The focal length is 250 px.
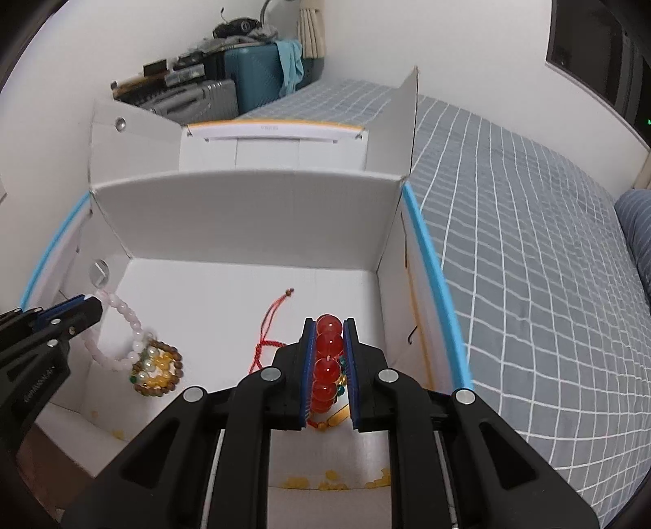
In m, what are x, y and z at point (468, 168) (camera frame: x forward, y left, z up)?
(0.533, -0.345, 0.243)

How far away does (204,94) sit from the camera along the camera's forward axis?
556 mm

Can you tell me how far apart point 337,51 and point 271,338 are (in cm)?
121.6

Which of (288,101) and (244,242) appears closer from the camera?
(244,242)

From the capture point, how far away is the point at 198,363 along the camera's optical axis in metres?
0.194

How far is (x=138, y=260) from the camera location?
25.7cm

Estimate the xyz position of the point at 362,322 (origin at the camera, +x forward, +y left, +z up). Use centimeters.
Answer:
(23.7, -2.9, -5.6)

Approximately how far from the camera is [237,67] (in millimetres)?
612

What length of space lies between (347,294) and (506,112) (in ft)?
3.482

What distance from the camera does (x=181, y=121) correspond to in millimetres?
532

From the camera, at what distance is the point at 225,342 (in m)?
0.211

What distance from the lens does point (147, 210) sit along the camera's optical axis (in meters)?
0.203

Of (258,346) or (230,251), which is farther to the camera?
(230,251)

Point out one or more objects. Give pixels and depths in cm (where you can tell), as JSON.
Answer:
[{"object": "open white cardboard box", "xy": [252, 215], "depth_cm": 21.8}, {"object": "red bead bracelet", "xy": [327, 358]}]

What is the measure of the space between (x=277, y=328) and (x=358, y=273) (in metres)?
0.106

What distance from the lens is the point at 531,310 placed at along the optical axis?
254 mm

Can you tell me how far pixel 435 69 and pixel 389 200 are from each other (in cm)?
98.8

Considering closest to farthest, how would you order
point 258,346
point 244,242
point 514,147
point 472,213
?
point 258,346 → point 244,242 → point 472,213 → point 514,147
